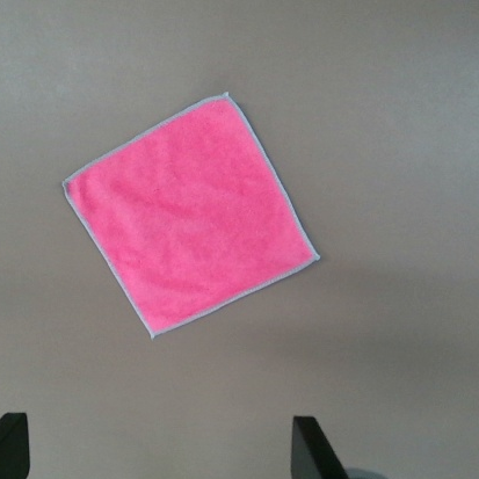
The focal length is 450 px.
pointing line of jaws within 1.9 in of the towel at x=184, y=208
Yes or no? no
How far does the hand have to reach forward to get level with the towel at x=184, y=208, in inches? approx. 16.1 in
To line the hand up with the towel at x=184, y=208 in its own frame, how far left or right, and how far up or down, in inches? 0.1 in to the right / 3.1 in up
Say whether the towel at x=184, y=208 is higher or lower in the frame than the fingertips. higher
